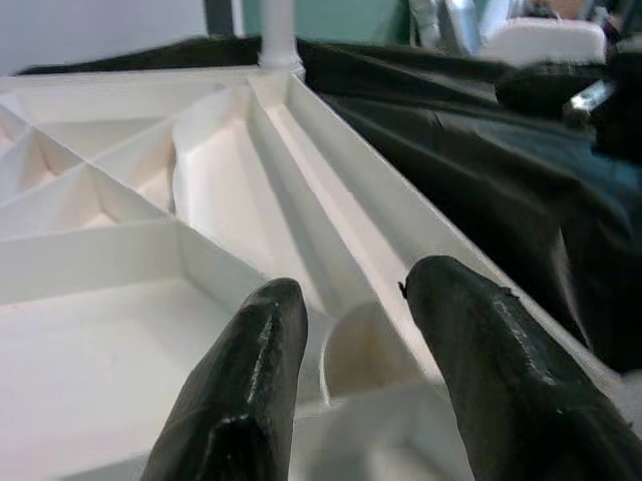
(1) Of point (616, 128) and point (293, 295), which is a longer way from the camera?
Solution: point (616, 128)
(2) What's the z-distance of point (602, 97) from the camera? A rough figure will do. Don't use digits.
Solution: nineteen centimetres
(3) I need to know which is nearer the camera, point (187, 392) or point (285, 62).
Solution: point (187, 392)
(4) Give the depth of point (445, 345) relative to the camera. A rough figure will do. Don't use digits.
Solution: eight centimetres
